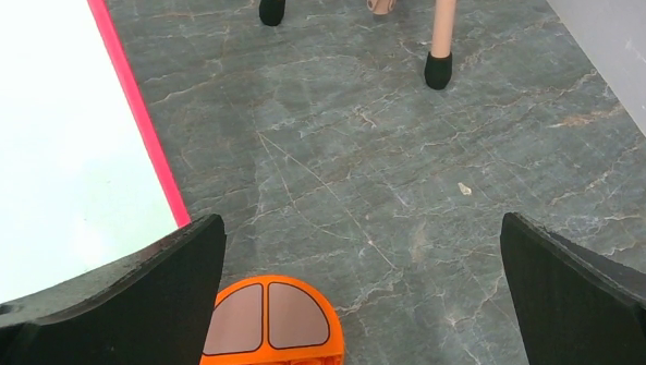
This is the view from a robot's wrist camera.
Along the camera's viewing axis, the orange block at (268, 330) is 0.196 metres out.
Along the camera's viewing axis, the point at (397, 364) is 0.219 metres out.
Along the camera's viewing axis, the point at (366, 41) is 0.371 metres out.
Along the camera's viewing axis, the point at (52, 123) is 0.188 metres out.
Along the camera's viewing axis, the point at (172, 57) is 0.351 metres out.
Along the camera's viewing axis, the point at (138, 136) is 0.198 metres out.
